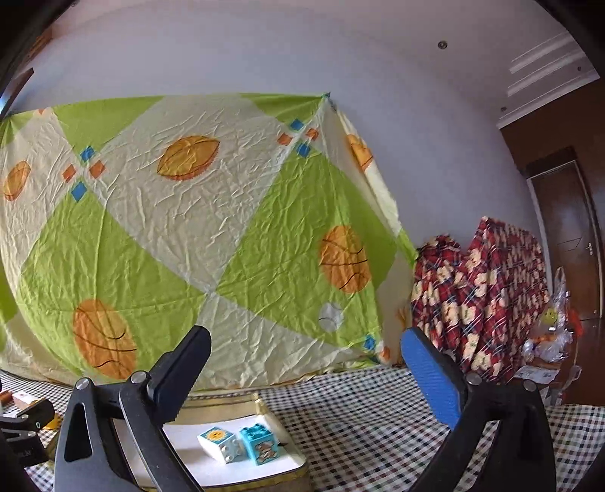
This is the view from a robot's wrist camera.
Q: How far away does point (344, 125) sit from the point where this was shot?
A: 649 mm, roughly.
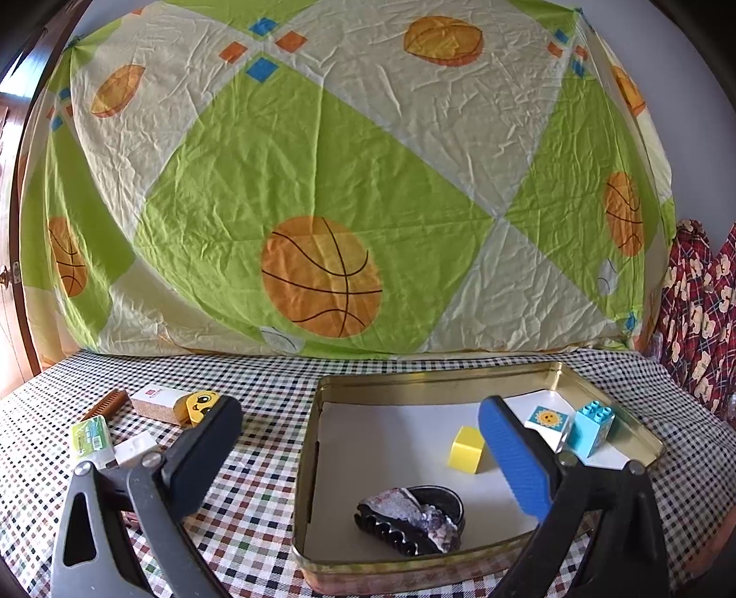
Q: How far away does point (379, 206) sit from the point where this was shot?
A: 346 mm, roughly.
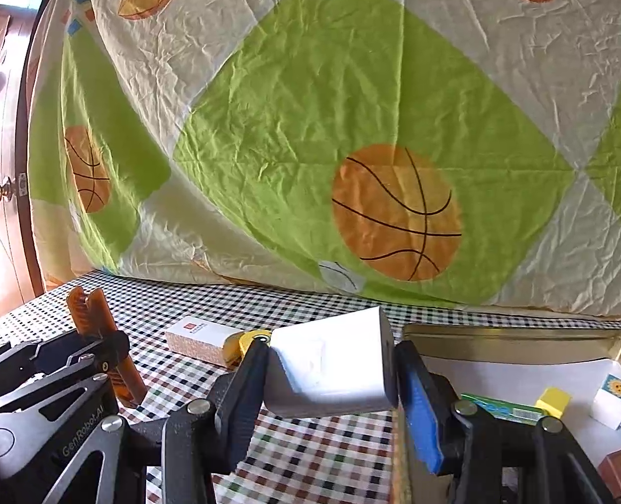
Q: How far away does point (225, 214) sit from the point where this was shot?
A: 416 mm, roughly.
